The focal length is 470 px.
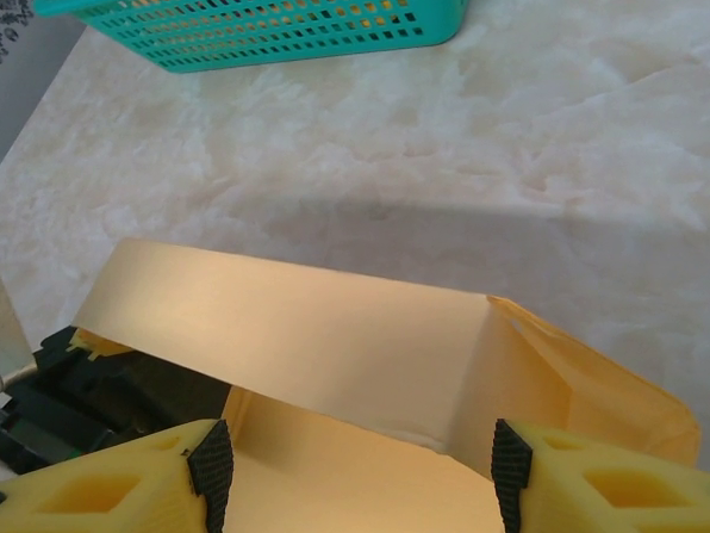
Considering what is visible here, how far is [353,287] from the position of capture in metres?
0.131

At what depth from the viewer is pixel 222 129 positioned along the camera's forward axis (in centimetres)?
37.0

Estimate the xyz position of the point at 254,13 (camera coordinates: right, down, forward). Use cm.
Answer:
(-6.7, -16.8, 31.0)

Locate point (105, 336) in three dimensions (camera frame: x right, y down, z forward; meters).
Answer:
(-0.090, 0.025, 0.168)

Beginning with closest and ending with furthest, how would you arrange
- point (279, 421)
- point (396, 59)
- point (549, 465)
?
point (549, 465) < point (279, 421) < point (396, 59)

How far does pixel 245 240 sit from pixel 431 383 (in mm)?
220

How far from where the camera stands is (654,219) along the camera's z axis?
0.681ft

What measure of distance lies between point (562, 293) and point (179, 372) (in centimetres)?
16.8

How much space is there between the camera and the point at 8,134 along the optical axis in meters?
0.562

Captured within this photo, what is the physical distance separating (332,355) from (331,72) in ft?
0.899

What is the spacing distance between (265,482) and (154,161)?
281 mm

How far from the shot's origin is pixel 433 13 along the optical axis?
10.88 inches

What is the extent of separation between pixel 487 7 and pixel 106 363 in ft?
0.994

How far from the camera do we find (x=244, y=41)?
13.64 inches

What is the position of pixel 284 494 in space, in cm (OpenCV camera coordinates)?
(-3.4, 10.9, 22.5)

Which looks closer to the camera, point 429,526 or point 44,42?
point 429,526

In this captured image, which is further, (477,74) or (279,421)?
(477,74)

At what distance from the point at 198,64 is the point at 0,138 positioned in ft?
1.075

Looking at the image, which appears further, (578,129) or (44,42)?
(44,42)

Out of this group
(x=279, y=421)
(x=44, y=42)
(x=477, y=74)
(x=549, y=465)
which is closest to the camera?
(x=549, y=465)

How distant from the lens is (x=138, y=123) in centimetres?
42.7

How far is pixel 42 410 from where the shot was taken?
15.6 cm

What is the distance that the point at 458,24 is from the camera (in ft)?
0.967
